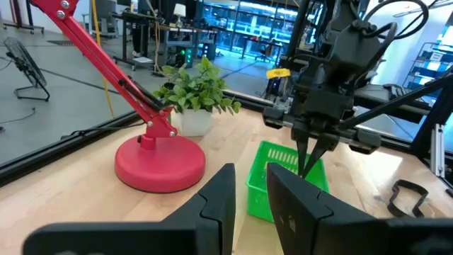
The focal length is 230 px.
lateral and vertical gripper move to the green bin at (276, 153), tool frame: 77mm right; 130mm down.
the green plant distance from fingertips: 349mm.
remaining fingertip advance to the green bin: 288mm.
